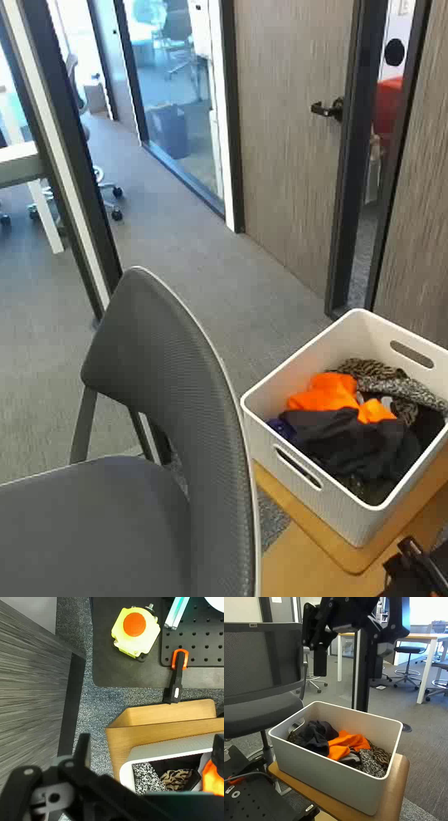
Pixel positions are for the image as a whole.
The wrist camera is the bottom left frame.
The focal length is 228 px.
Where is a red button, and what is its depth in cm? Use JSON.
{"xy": [135, 631], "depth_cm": 45.5}
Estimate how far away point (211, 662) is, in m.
0.457
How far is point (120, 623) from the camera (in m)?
0.462
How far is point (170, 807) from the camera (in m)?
0.087
